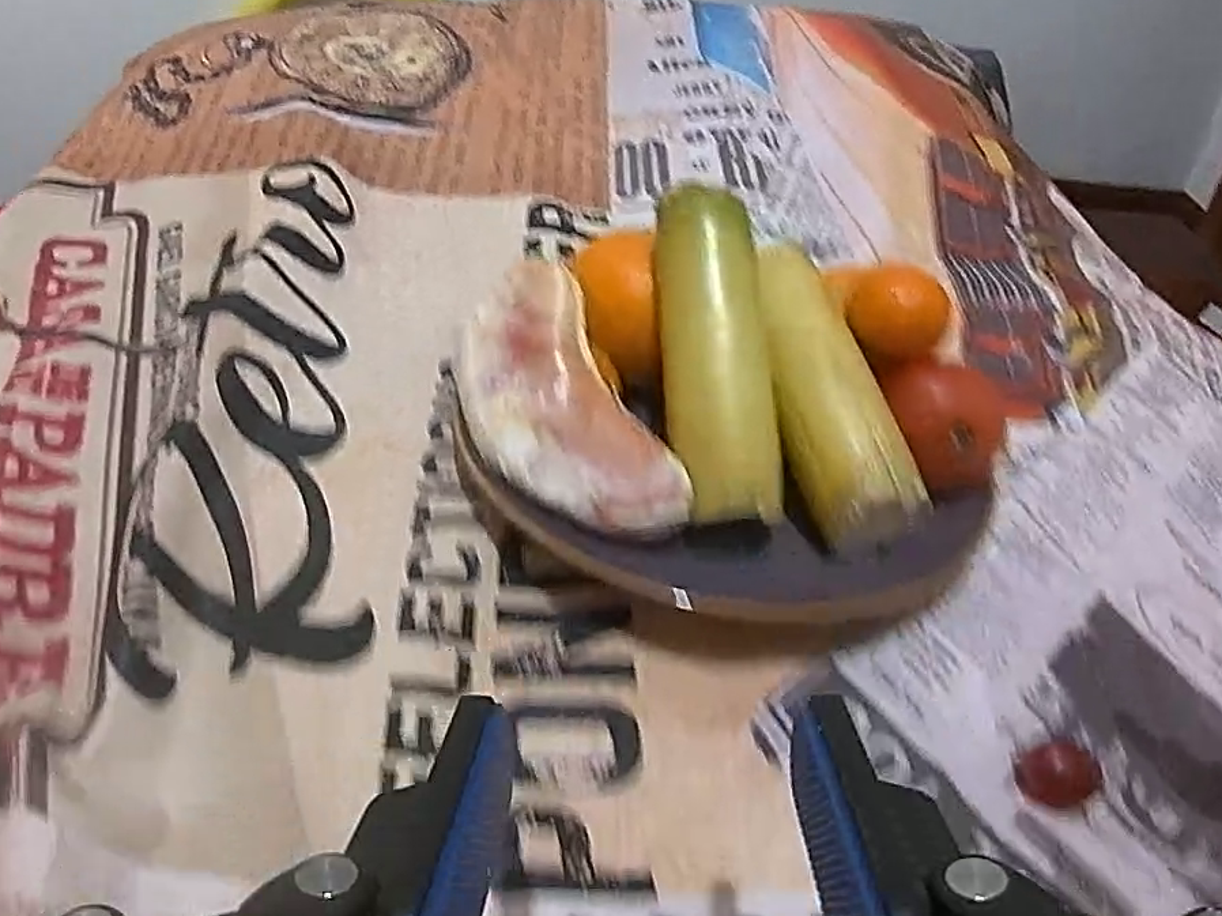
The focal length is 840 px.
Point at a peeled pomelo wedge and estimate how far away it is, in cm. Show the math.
Pixel: (553, 430)
Opposite edges: (483, 461), (609, 388)
Size in pixels = √((609 − 483)² + (461 − 388)²) = 146 px
True size ≈ 4.5 cm
Depth = focal length × true size / size in pixels = 840 × 4.5 / 146 = 25.9 cm
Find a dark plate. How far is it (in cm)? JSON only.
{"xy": [725, 570], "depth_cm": 24.8}
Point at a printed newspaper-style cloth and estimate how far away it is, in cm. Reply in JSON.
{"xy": [136, 570], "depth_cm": 22.3}
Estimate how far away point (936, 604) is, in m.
0.26
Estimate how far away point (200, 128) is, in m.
0.38
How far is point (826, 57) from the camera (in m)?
0.51
